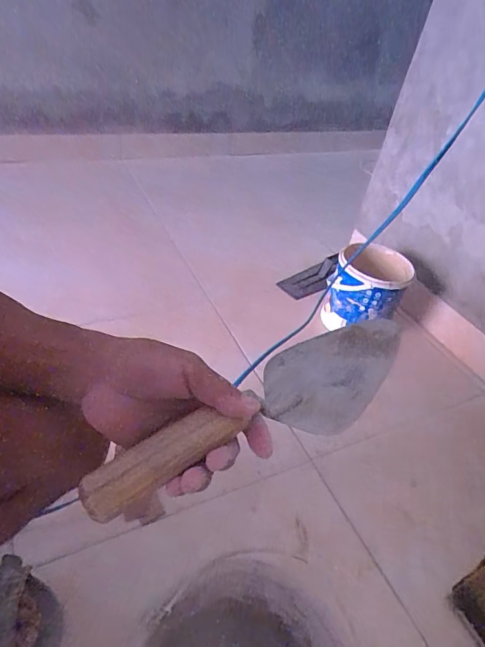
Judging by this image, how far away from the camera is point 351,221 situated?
4.591 feet

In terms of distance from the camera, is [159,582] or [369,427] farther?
[369,427]

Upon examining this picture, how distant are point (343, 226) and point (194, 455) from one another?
1.30 metres

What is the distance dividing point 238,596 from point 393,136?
0.94m

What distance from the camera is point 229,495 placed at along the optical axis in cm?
70.1

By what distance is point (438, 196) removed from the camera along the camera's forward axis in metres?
0.98

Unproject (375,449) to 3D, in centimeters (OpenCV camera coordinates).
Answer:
(25.5, 24.2, 81.2)

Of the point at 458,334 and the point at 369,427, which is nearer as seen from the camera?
the point at 369,427

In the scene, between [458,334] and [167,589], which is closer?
[167,589]

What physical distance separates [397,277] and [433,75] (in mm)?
475

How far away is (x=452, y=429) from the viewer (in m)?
0.88

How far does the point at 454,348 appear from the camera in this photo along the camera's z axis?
101.2cm

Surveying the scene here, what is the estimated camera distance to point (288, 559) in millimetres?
493

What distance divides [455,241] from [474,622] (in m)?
0.74

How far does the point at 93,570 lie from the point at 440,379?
0.80m

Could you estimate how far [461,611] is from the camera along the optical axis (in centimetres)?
60.3

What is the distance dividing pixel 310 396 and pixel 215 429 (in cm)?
9.8

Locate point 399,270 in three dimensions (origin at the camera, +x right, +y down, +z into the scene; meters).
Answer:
(0.386, -0.131, 1.041)

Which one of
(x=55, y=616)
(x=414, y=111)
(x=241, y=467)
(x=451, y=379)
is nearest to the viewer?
(x=55, y=616)

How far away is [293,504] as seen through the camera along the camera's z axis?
707 millimetres

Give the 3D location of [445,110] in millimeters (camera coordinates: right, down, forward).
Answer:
(389, -409, 811)

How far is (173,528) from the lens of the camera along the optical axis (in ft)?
2.17

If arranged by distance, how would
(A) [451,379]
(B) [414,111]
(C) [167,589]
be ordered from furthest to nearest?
1. (A) [451,379]
2. (B) [414,111]
3. (C) [167,589]
